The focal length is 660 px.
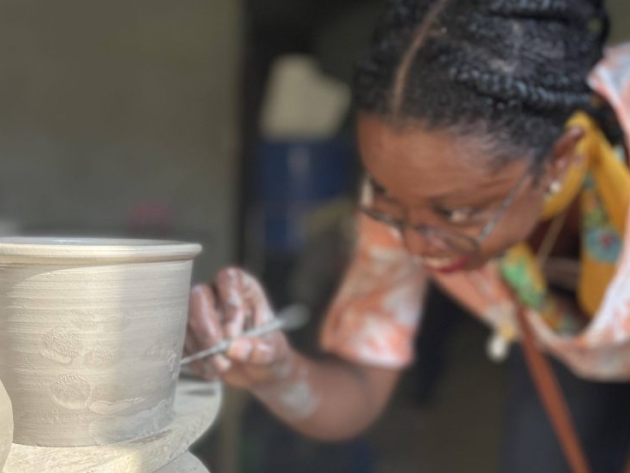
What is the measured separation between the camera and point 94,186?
2.56 m

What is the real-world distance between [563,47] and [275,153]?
2.45 metres

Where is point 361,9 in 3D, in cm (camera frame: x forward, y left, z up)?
(410, -29, 140)

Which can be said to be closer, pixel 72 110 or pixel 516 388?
pixel 516 388

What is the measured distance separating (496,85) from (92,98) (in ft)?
6.41

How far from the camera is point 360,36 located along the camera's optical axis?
165 inches

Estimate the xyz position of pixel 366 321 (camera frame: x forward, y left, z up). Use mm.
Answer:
(1414, -111, -182)

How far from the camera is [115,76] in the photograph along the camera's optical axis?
258 cm

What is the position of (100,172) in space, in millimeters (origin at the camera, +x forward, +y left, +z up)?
(2572, 828, 246)

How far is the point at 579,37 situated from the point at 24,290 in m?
0.90

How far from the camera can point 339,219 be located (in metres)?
3.47

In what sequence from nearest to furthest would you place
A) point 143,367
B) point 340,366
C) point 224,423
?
point 143,367 → point 340,366 → point 224,423

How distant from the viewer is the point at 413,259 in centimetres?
131

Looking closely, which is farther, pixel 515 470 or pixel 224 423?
pixel 224 423

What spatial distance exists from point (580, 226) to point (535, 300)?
19 centimetres

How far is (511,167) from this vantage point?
40.0 inches

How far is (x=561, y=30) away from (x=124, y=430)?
850 mm

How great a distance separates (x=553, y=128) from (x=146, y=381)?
2.39 ft

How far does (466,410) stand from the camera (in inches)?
135

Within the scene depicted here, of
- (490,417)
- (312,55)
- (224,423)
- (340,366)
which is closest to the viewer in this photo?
(340,366)

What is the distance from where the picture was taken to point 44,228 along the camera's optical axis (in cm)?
242

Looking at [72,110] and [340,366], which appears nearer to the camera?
[340,366]

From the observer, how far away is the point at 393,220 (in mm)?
1119
